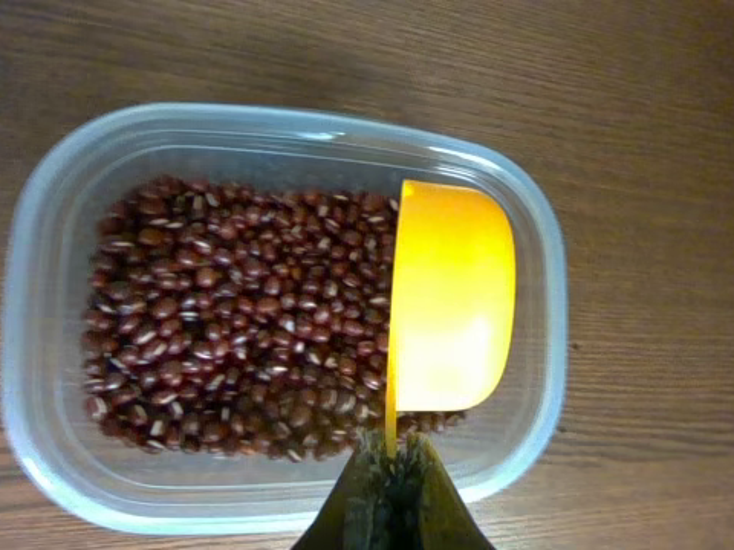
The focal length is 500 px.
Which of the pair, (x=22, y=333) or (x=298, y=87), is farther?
(x=298, y=87)

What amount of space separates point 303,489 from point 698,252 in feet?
0.845

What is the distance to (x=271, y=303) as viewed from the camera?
0.169 metres

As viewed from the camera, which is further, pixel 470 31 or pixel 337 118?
pixel 470 31

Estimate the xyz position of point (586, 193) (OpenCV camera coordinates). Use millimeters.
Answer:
(118, -44, 258)

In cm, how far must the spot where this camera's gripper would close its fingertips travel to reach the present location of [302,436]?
7.8

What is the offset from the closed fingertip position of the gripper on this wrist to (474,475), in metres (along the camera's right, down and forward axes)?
(0.028, 0.030, 0.062)

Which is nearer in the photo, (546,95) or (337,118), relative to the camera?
(337,118)

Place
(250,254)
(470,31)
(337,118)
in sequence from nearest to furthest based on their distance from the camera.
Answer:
(337,118) → (250,254) → (470,31)

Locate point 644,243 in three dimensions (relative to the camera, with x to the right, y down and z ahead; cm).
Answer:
(15.5, -1.8, 26.6)

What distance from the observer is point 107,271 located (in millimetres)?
154

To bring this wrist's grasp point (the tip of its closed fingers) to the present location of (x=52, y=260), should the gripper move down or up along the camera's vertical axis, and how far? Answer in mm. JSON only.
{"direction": "up", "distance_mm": 38}

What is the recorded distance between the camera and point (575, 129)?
0.259 metres

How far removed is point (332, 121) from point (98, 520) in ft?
0.404

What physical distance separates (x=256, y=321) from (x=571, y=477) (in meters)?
0.181

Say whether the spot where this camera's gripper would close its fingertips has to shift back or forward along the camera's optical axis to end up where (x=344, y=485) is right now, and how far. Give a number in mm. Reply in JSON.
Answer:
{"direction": "back", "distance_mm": 24}

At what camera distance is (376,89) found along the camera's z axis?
23.2cm

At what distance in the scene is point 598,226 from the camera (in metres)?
0.258

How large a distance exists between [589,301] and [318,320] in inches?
6.13

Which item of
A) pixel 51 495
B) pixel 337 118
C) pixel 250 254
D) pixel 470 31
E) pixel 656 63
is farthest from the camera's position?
pixel 656 63

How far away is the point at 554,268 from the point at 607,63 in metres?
0.172

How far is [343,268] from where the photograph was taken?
6.99 inches

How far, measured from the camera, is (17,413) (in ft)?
0.407

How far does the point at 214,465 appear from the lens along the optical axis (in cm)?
15.6

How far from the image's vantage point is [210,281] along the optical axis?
0.536 ft

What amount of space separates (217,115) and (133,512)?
0.107 meters

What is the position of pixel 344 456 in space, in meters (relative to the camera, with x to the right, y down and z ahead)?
(-0.007, 0.061, 0.167)
